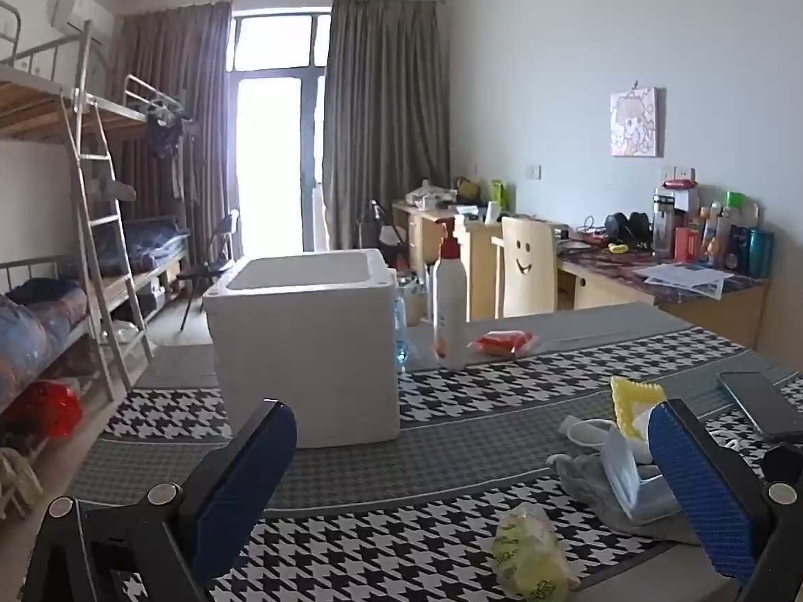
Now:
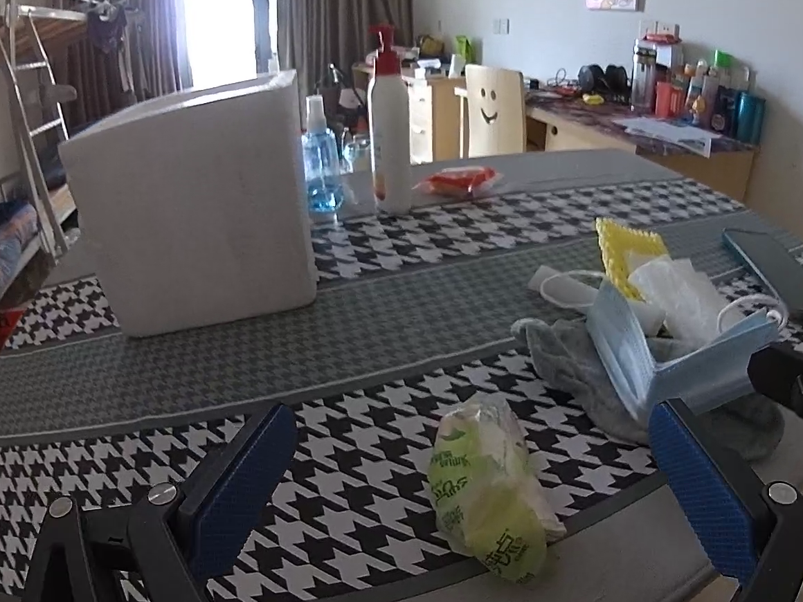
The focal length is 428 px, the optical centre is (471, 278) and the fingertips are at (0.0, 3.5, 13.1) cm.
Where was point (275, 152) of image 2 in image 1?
[377, 331]
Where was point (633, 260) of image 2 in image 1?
[637, 409]
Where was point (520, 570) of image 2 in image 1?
out of view
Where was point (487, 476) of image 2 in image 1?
[531, 546]
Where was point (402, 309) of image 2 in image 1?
[465, 447]
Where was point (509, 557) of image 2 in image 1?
[544, 594]
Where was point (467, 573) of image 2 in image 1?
out of view
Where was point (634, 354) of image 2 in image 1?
[629, 476]
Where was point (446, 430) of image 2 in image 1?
[504, 523]
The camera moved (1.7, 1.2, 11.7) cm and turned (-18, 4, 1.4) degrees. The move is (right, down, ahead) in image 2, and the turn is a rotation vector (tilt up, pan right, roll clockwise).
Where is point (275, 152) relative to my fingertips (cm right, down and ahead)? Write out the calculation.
In image 1: (377, 331)
Lens distortion: too large to triangulate
Depth ~ 23.0 cm
Right of the camera ~ -11.8 cm
Down from the camera ~ -7.6 cm
From the fingertips = (right, down, depth) - fingertips = (-11.8, -7.6, 23.0) - (0.0, 3.5, 13.1) = (-11.8, -11.1, 9.9) cm
Between the fingers? no
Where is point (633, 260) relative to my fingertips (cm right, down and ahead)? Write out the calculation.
In image 1: (637, 409)
Lens distortion: too large to triangulate
Depth ~ 31.0 cm
Right of the camera ~ 12.3 cm
Down from the camera ~ -1.4 cm
From the fingertips = (right, down, depth) - fingertips = (12.3, -1.4, 31.0) - (0.0, 3.5, 13.1) = (12.3, -4.9, 17.9) cm
Between the fingers? no
